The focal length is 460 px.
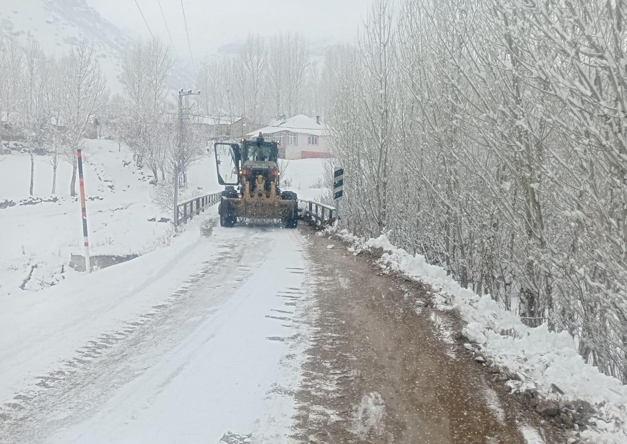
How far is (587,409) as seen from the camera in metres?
3.47

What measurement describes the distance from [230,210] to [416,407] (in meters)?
13.9

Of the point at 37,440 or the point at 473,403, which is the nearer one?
the point at 37,440

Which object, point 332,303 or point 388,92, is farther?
point 388,92

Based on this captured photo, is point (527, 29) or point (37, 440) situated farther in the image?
point (527, 29)

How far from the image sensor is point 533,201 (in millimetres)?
5859

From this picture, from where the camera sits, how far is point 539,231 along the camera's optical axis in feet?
18.1

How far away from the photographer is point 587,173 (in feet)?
13.7

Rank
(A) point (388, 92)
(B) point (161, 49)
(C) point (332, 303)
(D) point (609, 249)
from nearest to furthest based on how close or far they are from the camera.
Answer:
(D) point (609, 249) → (C) point (332, 303) → (A) point (388, 92) → (B) point (161, 49)

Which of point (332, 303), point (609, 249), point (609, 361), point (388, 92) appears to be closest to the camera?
point (609, 249)

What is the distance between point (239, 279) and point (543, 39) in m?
6.19

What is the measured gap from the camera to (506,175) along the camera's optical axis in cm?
744

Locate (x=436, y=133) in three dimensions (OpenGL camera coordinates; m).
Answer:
(2.19, 1.58, -8.27)

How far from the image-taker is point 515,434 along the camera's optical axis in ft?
11.0

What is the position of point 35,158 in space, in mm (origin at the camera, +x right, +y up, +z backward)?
(-28149, 6456, -46812)

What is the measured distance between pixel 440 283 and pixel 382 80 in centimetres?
716

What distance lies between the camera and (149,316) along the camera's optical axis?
611cm

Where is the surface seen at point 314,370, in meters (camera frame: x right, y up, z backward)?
(0.01, -1.44, -4.47)

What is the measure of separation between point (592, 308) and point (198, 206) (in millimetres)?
18475

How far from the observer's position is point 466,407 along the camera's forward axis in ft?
12.4

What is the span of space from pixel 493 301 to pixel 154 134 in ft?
147

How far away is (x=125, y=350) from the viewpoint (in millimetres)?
4918

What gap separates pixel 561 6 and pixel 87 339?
5632mm
